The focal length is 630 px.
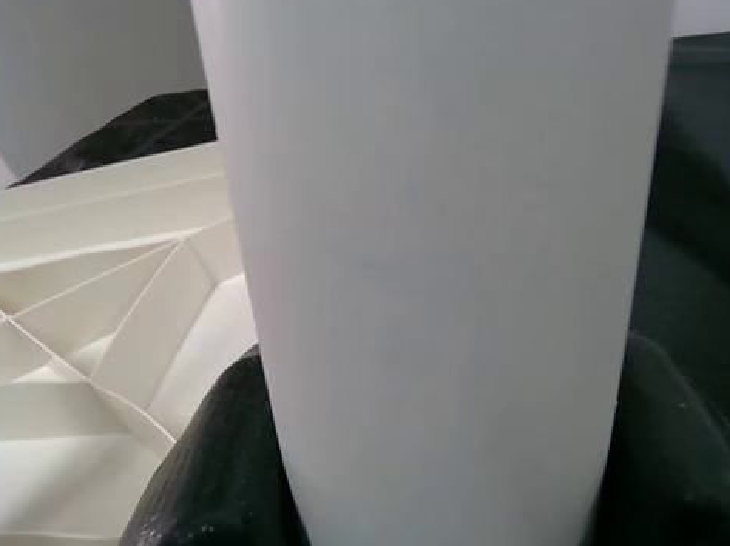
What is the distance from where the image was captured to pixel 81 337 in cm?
27.6

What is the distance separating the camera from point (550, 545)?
59 millimetres

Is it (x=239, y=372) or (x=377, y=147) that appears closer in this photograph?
(x=377, y=147)

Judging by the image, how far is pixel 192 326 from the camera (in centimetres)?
27.3

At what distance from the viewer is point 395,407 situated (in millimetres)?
53

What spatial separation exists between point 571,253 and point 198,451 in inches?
1.58

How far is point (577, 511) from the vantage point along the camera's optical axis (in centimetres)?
6.0

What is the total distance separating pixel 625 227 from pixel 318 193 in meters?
0.026

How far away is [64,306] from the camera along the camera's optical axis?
26.9 centimetres

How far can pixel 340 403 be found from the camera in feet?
0.179

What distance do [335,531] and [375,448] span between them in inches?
0.49

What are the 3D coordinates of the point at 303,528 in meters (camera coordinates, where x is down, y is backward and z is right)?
(0.027, -0.065, -0.006)

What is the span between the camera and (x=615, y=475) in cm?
6.1

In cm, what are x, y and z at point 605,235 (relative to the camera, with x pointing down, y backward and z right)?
(-0.3, -5.2, 2.0)

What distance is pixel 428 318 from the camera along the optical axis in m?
0.051

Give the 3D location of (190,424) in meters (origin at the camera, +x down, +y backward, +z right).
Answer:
(0.017, -0.068, -0.019)

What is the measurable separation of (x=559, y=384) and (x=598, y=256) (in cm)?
1.1
